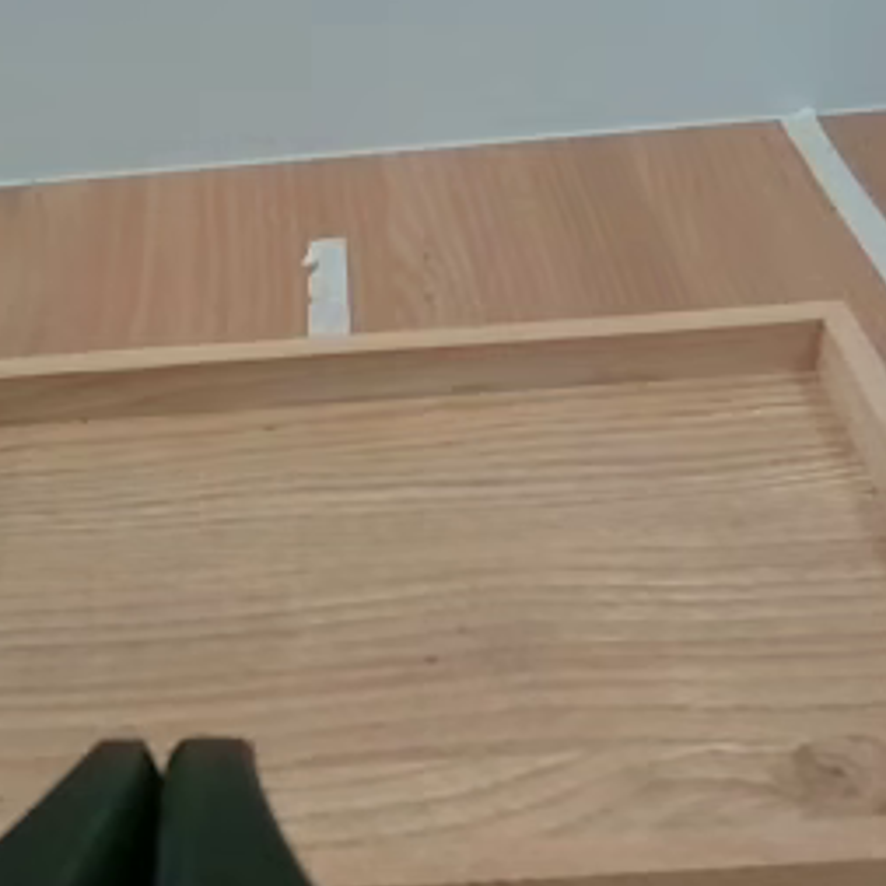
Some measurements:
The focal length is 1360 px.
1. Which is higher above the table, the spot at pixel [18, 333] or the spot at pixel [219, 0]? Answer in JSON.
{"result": "spot at pixel [219, 0]"}
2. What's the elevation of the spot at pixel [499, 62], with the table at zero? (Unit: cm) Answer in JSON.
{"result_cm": 3.0}
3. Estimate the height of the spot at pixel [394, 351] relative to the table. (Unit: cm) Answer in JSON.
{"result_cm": 2.3}
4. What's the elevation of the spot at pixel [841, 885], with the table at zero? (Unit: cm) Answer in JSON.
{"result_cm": 1.6}
